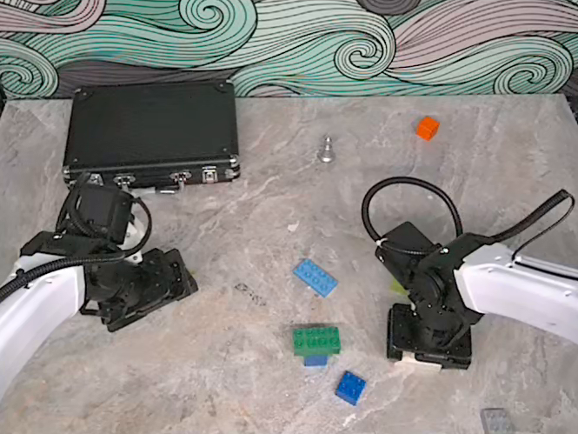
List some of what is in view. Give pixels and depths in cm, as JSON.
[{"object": "dark green lego brick", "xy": [307, 342], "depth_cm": 86.6}, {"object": "grey lego plate", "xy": [497, 422], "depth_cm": 83.1}, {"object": "black hard case", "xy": [195, 136], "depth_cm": 110.5}, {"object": "blue lego brick", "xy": [349, 387], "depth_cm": 86.1}]
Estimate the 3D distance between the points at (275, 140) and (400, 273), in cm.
46.5
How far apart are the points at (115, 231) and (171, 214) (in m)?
0.339
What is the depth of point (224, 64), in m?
1.212
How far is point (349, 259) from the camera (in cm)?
101.4
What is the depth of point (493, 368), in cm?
89.8
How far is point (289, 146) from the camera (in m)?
1.170
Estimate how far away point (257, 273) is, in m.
0.997
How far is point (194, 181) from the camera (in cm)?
109.1
